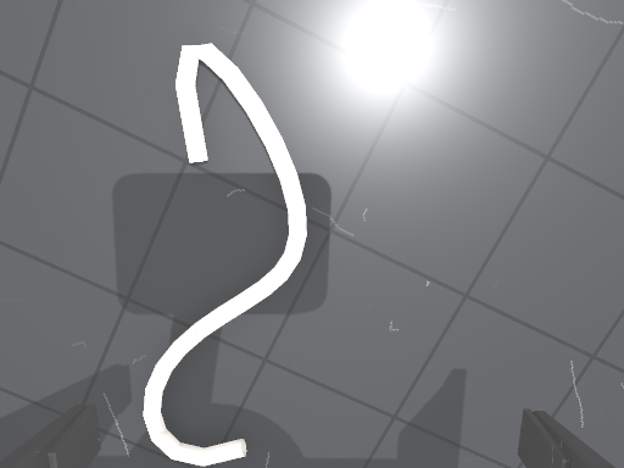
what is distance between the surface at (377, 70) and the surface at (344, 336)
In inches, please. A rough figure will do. Approximately 3 in.
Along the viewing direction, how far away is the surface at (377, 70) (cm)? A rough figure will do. It's 12 cm away.
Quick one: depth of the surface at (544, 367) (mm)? The surface at (544, 367) sits about 144 mm away.
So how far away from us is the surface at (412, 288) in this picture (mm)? Roughly 138 mm from the viewpoint.
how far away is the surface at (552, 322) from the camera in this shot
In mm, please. 141 mm or so.
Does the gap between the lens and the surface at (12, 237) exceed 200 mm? No
